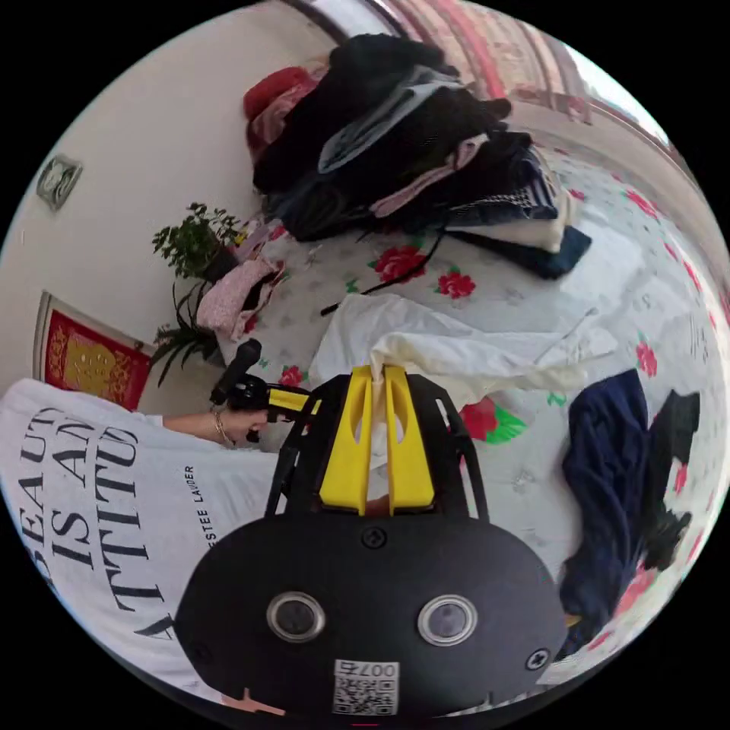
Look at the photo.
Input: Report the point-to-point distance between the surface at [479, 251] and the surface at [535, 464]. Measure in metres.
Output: About 0.554 m, straight-line.
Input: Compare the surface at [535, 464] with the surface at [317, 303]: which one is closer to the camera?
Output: Should be the surface at [535, 464].
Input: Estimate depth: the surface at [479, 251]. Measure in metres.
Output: 0.502 m or so.
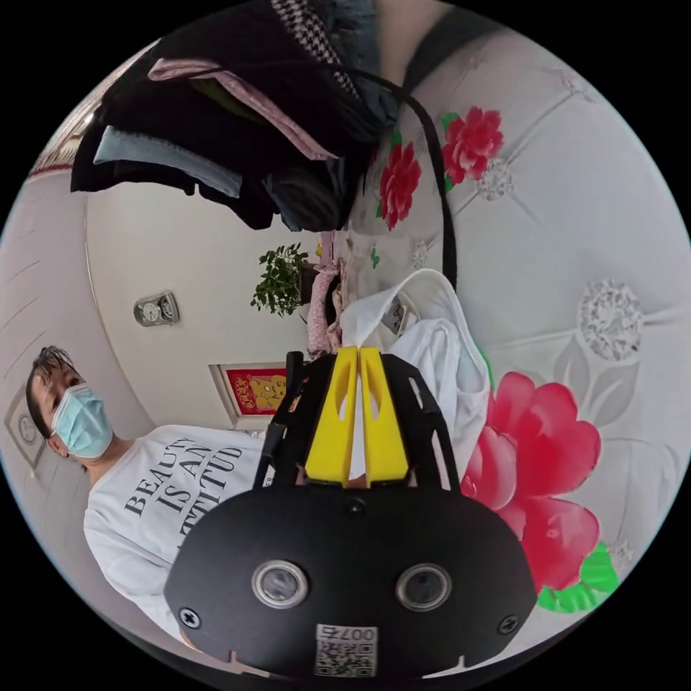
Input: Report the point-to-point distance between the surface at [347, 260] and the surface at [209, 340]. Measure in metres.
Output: About 1.960 m, straight-line.
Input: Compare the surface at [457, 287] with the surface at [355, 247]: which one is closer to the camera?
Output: Should be the surface at [457, 287].
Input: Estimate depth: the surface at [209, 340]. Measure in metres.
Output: 1.945 m or so.
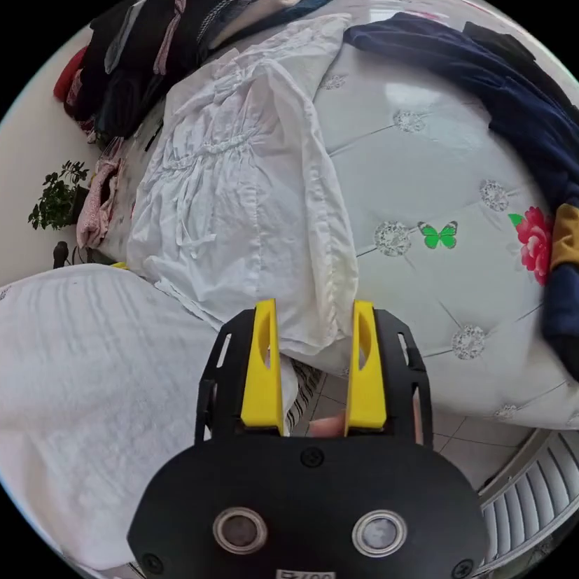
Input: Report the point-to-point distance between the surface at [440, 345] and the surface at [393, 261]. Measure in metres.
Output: About 0.105 m, straight-line.
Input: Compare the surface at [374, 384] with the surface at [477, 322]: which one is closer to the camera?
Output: Should be the surface at [374, 384].
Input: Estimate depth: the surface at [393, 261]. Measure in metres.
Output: 0.189 m or so.
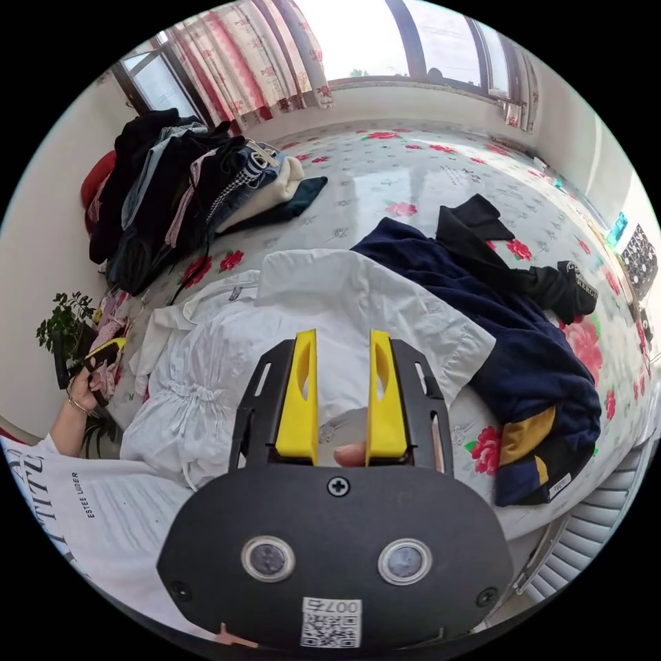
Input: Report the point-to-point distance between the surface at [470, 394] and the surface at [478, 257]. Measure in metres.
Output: About 0.264 m, straight-line.
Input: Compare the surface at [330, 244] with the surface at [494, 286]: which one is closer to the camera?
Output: Should be the surface at [494, 286].
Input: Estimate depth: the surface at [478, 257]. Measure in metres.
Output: 0.301 m or so.
